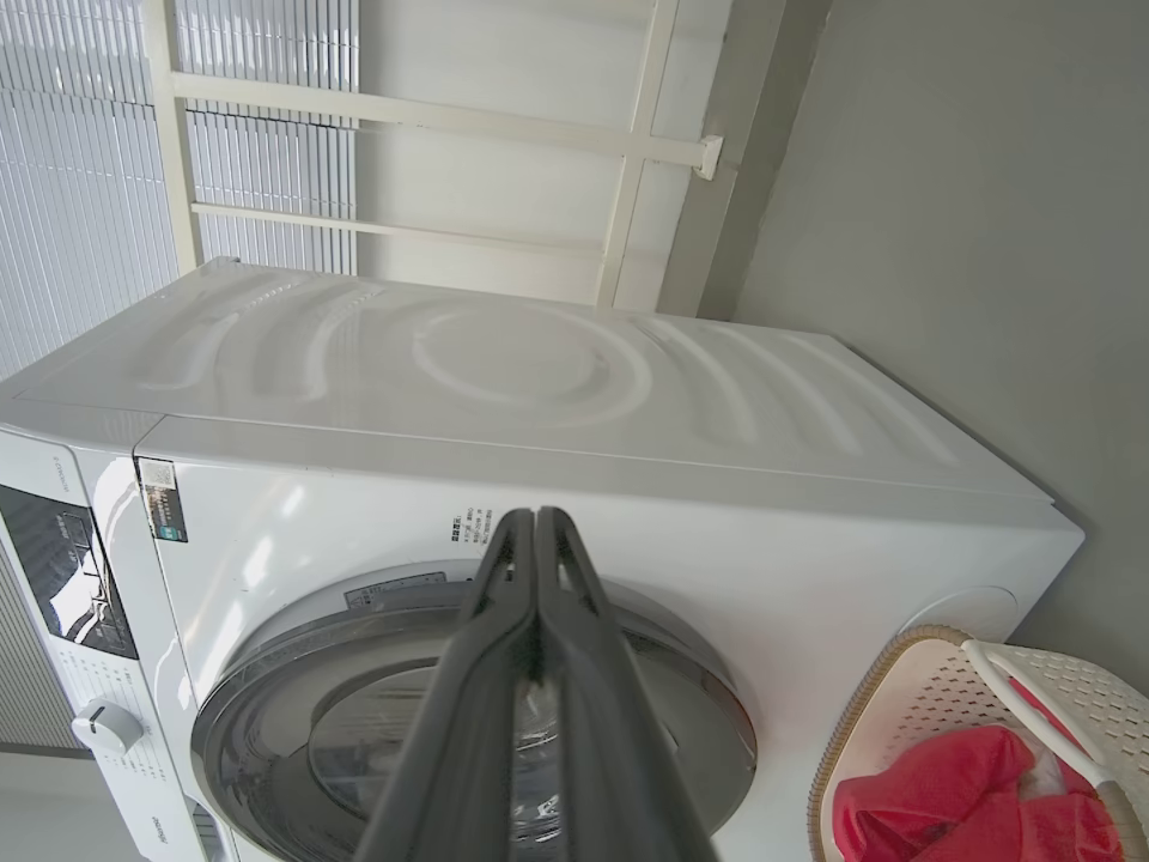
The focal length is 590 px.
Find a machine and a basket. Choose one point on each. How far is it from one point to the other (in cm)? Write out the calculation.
Machine: pixel (255, 462), depth ≈ 37.9 cm
Basket: pixel (898, 716), depth ≈ 47.5 cm
Difference across the image ≈ 52.7 cm
Depth difference = 47.5 - 37.9 = 9.6 cm
Distance = √(difference across the image² + depth difference²) = √(52.7² + 9.6²) = 53.6 cm
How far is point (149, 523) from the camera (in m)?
0.40
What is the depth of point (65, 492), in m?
0.39
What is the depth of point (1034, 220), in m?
0.50
